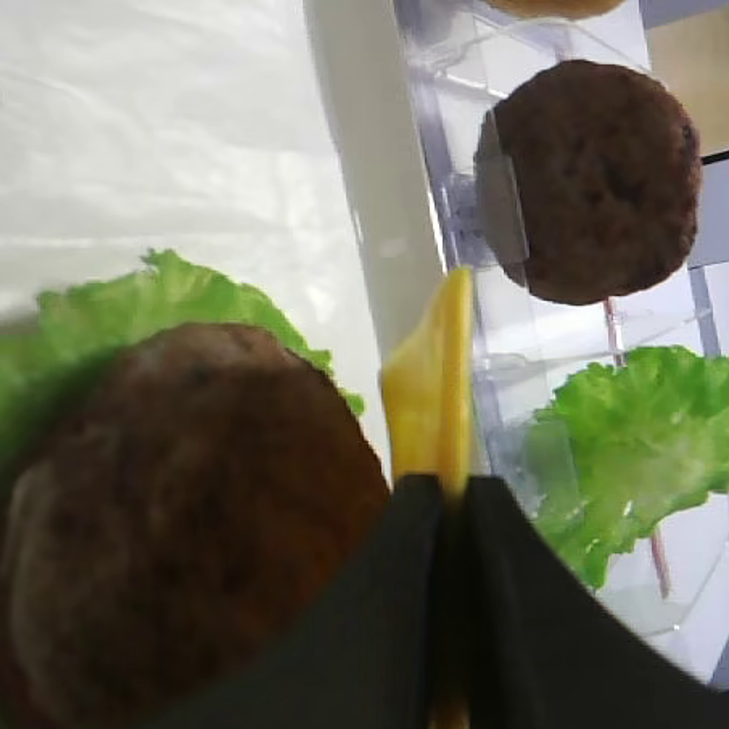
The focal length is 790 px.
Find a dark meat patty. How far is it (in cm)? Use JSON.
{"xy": [174, 515], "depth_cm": 12.8}
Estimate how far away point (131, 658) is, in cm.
11.7
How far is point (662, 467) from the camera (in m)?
0.312
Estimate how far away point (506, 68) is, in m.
0.376
